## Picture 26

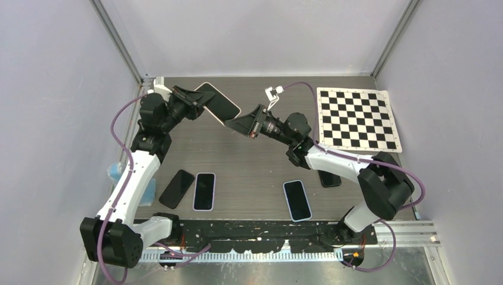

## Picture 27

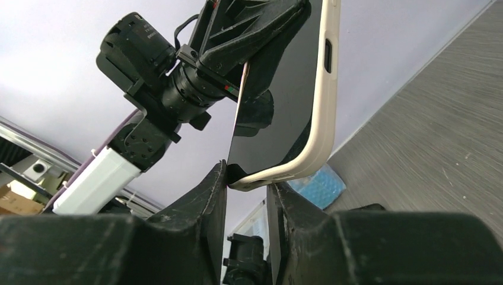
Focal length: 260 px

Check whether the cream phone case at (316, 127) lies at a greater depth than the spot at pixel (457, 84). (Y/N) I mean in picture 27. N
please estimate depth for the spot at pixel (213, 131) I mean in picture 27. It's about 69.8 cm away.
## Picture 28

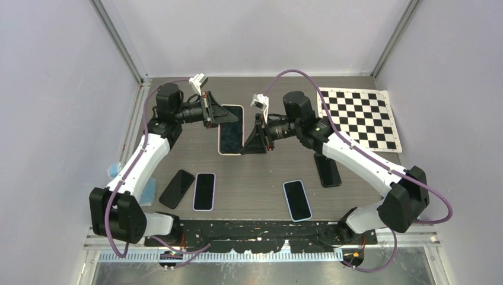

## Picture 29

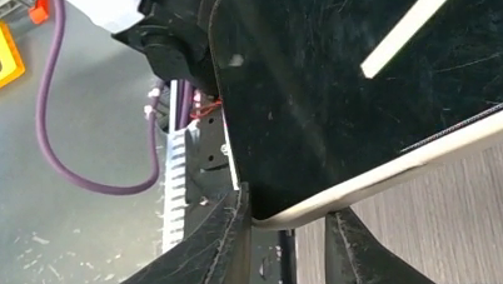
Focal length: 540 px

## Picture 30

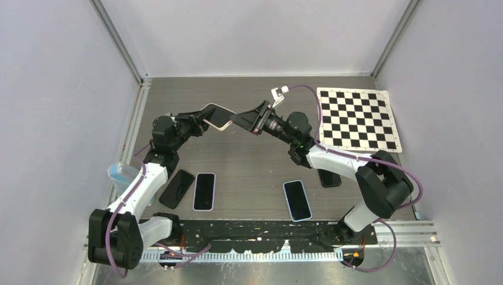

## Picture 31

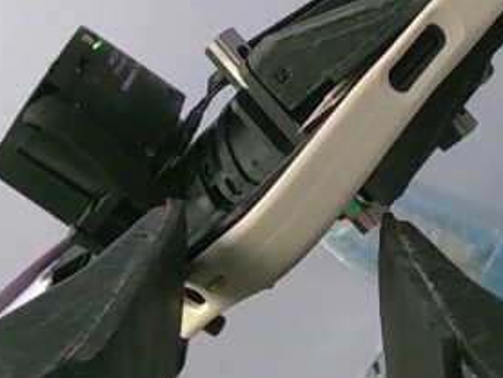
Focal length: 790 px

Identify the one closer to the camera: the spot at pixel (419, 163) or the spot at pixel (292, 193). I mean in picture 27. It's the spot at pixel (292, 193).
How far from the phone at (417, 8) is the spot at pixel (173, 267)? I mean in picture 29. The distance is about 6.6 cm.
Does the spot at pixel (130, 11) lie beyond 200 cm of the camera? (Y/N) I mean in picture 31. N
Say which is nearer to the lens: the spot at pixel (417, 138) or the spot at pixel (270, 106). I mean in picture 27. Going with the spot at pixel (270, 106).
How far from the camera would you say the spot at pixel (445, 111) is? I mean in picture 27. It's roughly 44.5 cm from the lens.
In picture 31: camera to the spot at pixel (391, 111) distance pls I'd estimate 15.1 cm.
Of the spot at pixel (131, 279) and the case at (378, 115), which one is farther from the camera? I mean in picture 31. The case at (378, 115) is deeper.
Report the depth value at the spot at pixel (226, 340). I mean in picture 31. The spot at pixel (226, 340) sits about 80.3 cm away.
